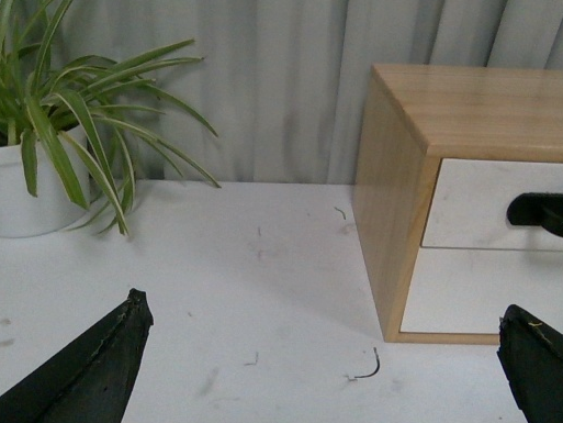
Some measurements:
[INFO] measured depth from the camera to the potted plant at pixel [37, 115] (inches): 17.9
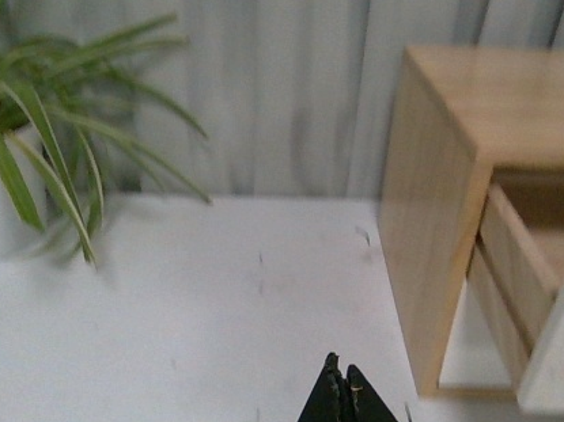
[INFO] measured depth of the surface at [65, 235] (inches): 23.7
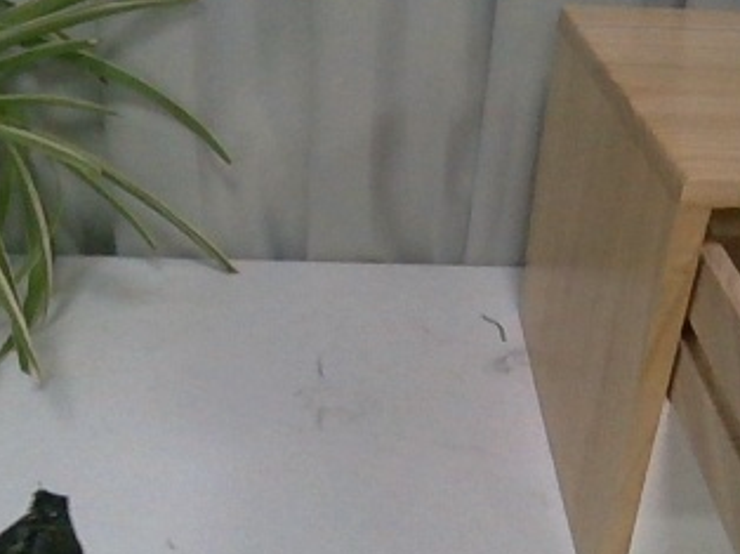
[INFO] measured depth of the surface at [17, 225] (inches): 25.4
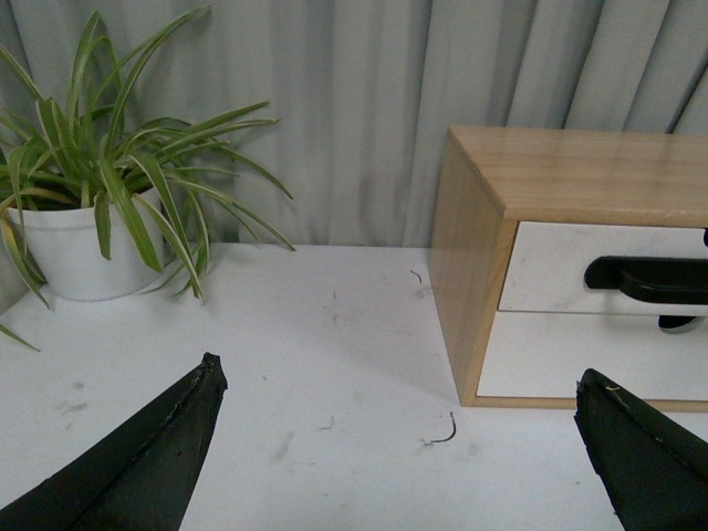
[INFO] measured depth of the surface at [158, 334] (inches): 20.0
